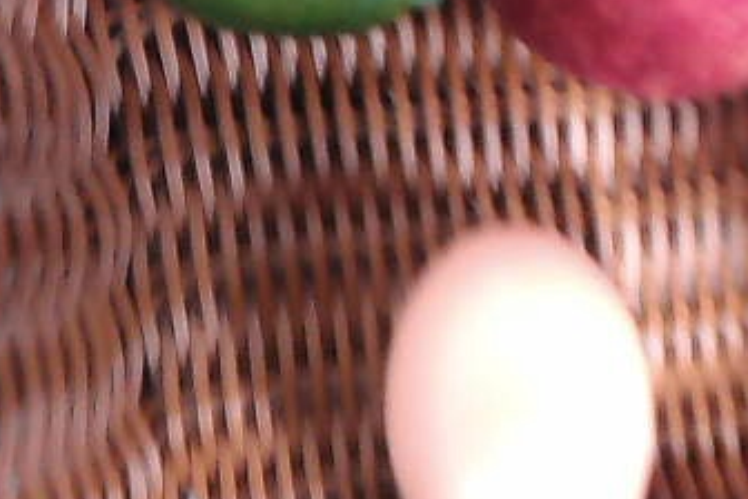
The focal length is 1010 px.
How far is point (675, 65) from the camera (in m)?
0.14
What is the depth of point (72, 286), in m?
0.17
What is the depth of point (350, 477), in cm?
18.8
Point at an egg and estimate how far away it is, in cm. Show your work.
Pixel: (517, 364)
Edge pixels: (386, 415), (653, 415)
Size in the image = 653 − 386 = 267 px
Physical size ≈ 4.2 cm
Depth = focal length × physical size ÷ size in the image = 1010 × 4.2 ÷ 267 = 15.9 cm
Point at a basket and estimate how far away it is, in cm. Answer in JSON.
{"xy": [92, 246], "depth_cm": 17.2}
